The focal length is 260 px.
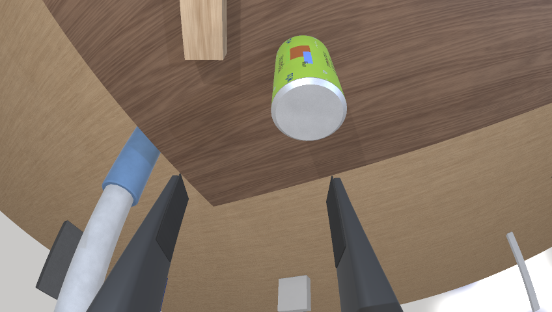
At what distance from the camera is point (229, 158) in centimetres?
43.3

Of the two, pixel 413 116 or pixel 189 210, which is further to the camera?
pixel 189 210

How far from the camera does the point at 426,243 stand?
77.93 inches

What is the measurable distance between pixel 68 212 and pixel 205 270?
4.880 ft

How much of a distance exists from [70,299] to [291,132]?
40.5 cm

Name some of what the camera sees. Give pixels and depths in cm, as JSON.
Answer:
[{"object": "can", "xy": [306, 90], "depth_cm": 20.6}]

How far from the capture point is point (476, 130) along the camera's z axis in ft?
3.730

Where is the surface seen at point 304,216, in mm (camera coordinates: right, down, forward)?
(187, 390, 1678)

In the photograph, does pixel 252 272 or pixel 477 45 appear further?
pixel 252 272

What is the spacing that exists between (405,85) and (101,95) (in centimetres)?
129.7

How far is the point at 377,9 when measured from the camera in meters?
0.259

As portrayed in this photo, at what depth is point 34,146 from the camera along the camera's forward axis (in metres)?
1.340

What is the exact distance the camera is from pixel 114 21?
0.270 meters

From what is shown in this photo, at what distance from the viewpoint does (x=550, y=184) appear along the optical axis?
1.436 meters

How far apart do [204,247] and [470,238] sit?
2459 millimetres

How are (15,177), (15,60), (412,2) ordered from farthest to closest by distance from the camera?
(15,177) → (15,60) → (412,2)

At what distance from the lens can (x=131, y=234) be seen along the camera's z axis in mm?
2049

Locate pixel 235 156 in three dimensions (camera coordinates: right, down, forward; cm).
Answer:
(-6.5, 0.1, 42.9)
